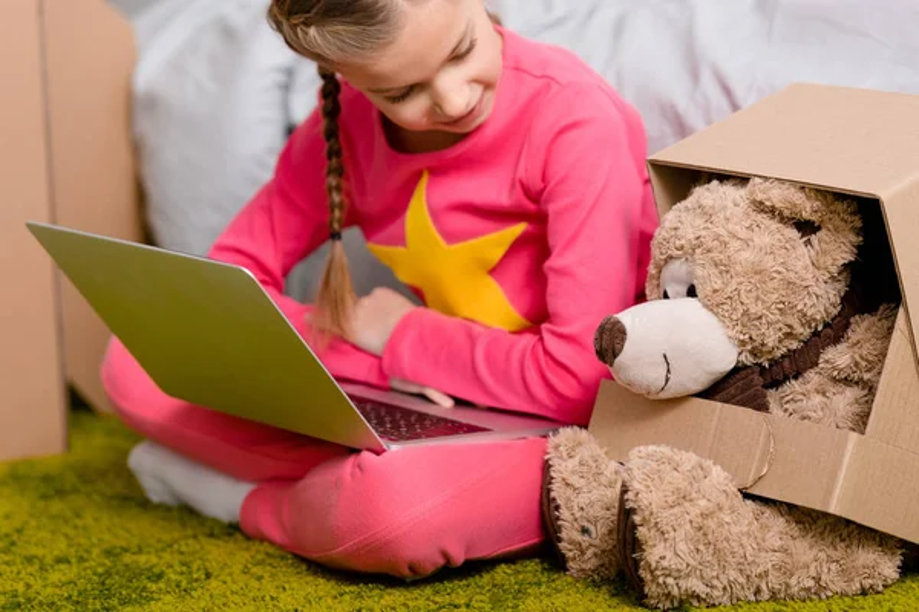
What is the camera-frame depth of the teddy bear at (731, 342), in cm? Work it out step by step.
Edge pixels: (723, 179), (723, 605)
Real size across the view ≈ 29.6 cm
Size in pixels = 605 − 179 = 426 px
Focal length ≈ 2090 px
Depth = focal length × real size / size in pixels = 2090 × 29.6 / 426 = 145.2 cm
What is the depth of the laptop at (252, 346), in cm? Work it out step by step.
Edge pixels: (50, 255), (561, 427)
Real size across the view ≈ 40.0 cm
Size in pixels = √((561 − 50)² + (427 − 255)²) = 539 px
Depth = focal length × real size / size in pixels = 2090 × 40.0 / 539 = 155.1 cm
